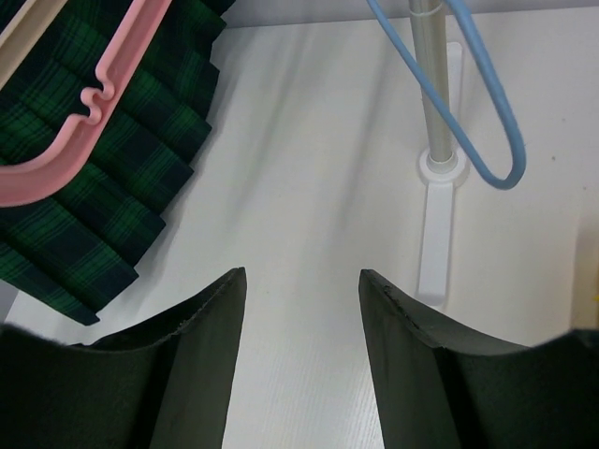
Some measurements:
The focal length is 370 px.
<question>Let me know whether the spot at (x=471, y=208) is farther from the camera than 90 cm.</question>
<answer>no</answer>
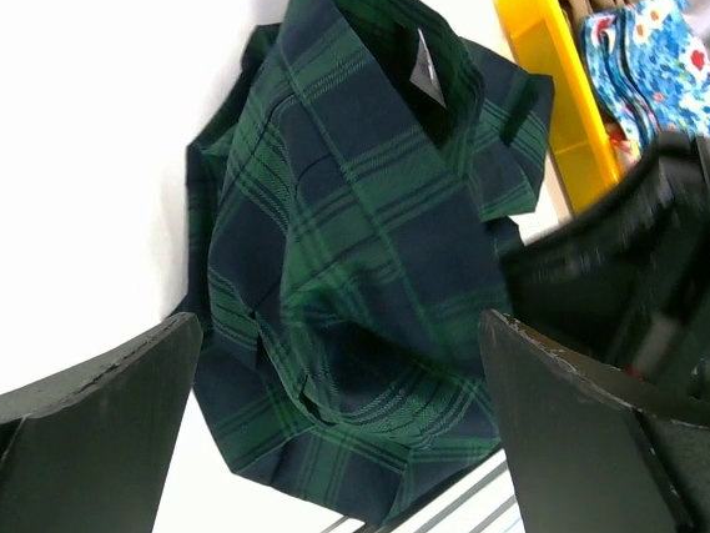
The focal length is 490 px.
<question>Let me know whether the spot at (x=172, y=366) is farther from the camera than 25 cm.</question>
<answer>no</answer>
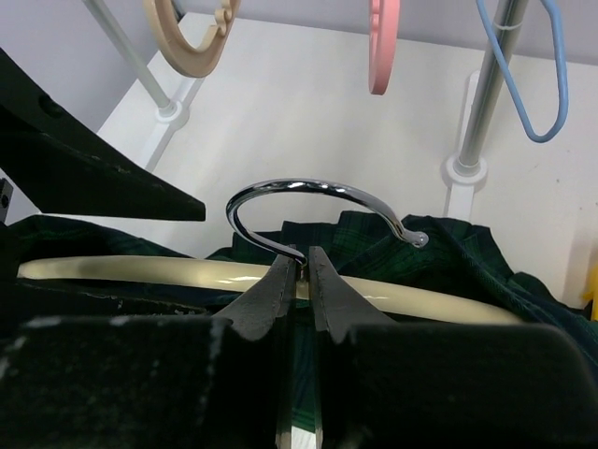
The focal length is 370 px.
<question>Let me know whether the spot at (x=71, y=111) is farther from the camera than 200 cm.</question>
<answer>no</answer>
